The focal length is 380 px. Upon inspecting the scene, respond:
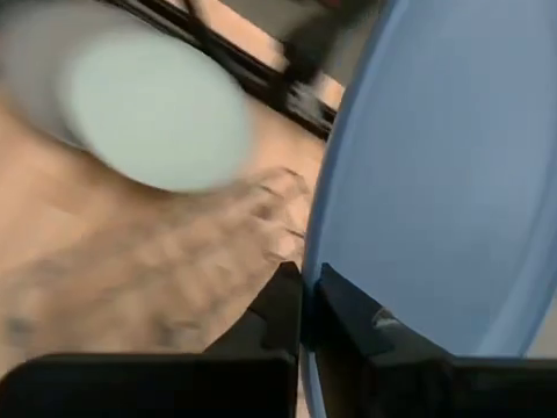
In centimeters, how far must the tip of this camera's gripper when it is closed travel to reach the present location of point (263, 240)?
44.9

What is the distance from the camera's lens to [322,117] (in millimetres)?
709

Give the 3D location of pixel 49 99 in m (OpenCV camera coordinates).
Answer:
(-0.298, -0.143, 0.476)

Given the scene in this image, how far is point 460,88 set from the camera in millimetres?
143

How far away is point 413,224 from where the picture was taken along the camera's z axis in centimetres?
14.9

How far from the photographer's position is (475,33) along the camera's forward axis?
13.6cm

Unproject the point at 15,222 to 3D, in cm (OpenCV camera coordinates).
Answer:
(-29.1, 1.5, 40.2)

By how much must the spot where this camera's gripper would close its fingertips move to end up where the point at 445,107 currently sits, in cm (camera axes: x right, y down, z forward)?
(5.5, -5.7, 3.2)

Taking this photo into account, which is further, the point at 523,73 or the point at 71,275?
the point at 71,275

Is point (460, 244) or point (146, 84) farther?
point (146, 84)

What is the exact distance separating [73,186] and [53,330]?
0.170 m

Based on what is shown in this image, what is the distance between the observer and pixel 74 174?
1.498 feet

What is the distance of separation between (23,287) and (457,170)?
422mm

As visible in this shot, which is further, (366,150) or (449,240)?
(449,240)

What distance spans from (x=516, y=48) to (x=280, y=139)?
514 millimetres

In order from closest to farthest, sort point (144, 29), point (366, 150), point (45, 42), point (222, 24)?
1. point (366, 150)
2. point (45, 42)
3. point (144, 29)
4. point (222, 24)

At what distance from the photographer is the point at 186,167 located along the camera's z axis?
524 mm

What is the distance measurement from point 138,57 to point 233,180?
0.791 ft

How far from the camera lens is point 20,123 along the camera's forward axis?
448 mm

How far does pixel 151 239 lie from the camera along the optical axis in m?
0.471

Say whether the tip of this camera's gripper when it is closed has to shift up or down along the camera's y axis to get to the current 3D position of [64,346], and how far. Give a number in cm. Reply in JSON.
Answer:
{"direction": "down", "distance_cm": 12.4}

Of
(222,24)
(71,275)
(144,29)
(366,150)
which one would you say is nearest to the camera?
(366,150)

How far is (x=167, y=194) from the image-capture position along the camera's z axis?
1.667 feet

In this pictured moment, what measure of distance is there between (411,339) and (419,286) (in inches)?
4.10

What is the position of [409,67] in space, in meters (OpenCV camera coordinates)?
(0.042, -0.046, 0.122)

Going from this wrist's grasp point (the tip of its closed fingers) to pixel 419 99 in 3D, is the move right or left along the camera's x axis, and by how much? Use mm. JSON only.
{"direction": "right", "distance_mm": 41}
